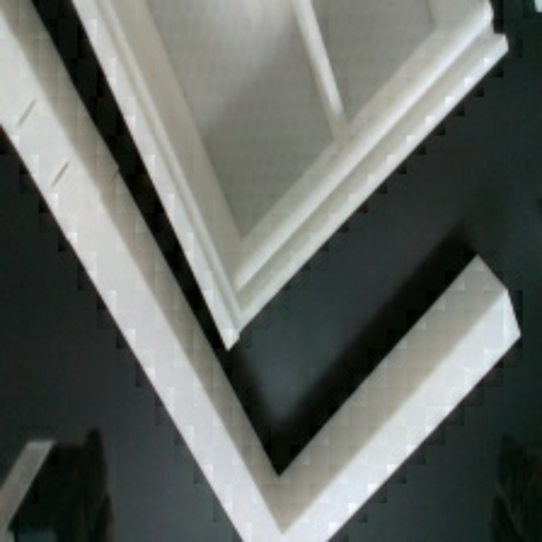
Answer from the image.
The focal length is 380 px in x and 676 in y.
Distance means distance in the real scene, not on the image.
Point (332, 332) and point (376, 412) are 4 cm apart.
From the lens, point (356, 463) is about 23 cm away.
Between point (218, 272) and point (473, 368), the one lying at greater depth is point (473, 368).
